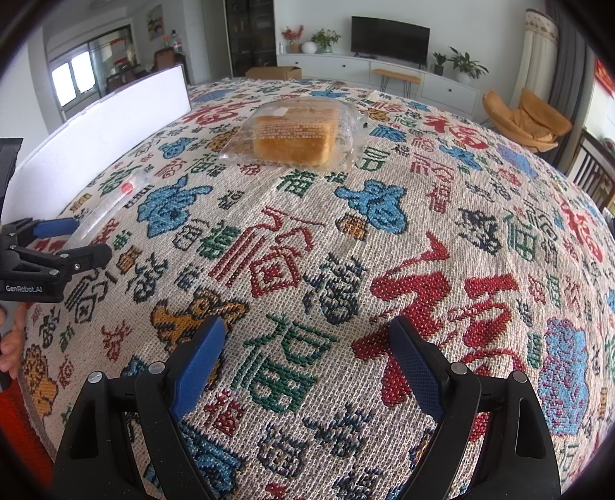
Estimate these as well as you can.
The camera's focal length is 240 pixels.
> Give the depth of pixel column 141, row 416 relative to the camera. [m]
Somewhere near 0.042 m.
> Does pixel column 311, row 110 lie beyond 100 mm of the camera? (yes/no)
Yes
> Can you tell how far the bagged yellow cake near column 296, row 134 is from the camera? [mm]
I'd estimate 176 mm.
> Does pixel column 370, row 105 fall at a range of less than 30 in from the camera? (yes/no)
Yes
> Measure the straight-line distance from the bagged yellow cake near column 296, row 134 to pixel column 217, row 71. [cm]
Close to 440.0 cm.
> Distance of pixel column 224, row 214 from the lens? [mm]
Estimated at 170 mm.
